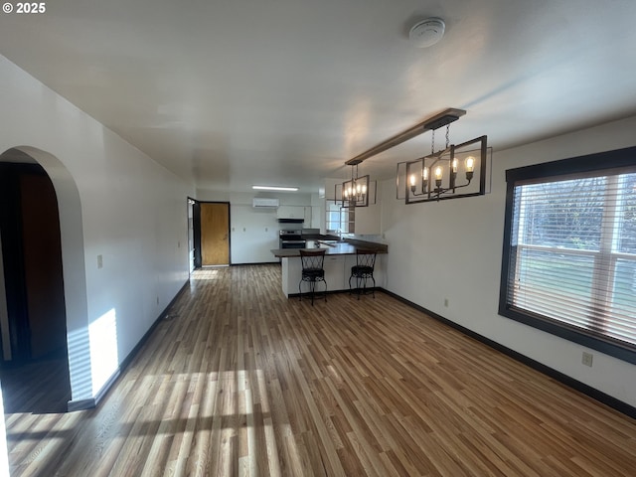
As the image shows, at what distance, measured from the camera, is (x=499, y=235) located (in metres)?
3.17

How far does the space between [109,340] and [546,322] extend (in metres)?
4.27

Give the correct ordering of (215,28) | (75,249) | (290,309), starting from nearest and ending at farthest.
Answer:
(215,28) → (75,249) → (290,309)

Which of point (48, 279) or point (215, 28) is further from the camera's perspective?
point (48, 279)

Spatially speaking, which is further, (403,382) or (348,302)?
(348,302)

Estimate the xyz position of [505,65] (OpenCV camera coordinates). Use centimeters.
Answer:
(102, -94, 142)

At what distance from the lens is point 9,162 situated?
263 centimetres

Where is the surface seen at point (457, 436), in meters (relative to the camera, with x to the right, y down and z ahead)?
(1.01, 1.43, 1.90)

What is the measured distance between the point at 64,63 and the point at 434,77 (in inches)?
82.0

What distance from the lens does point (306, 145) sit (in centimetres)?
304

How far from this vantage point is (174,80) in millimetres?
1637

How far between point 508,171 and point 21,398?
5.23 m

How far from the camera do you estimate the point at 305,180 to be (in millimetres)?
5762

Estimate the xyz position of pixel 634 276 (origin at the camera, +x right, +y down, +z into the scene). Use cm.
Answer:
(258, 31, 214)

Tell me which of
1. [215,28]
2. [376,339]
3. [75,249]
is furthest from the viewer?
[376,339]

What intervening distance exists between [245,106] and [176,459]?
247 cm

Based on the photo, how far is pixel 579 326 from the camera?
8.18ft

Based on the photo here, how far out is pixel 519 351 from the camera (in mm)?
2969

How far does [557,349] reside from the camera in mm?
2619

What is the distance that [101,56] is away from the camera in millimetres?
1367

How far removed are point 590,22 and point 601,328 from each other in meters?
2.52

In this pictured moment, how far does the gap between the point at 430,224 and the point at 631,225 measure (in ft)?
7.35
